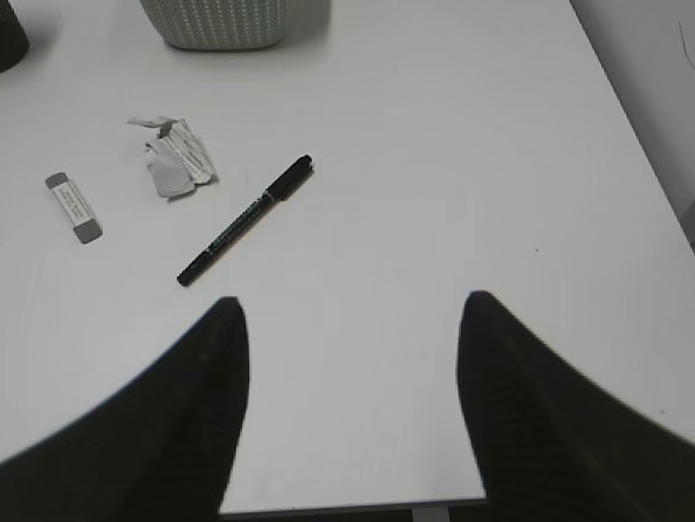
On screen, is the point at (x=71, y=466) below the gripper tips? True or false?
true
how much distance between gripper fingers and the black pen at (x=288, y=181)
319 millimetres
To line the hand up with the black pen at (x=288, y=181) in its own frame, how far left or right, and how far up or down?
left 46 millimetres, then down 79 millimetres
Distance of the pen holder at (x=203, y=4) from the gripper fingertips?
439 millimetres
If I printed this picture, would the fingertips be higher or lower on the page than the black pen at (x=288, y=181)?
lower
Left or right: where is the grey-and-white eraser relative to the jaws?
left
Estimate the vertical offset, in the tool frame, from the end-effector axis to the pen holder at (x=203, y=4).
up 37 millimetres
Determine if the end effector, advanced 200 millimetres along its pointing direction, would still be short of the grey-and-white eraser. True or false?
true
